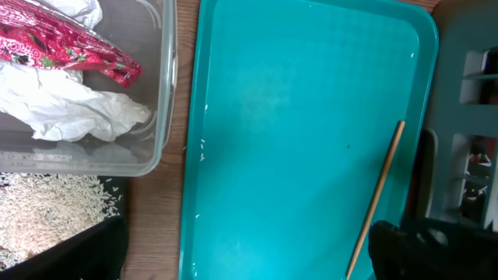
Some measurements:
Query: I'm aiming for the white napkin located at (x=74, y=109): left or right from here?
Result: left
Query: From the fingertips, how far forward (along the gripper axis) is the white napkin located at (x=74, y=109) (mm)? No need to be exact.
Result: 162
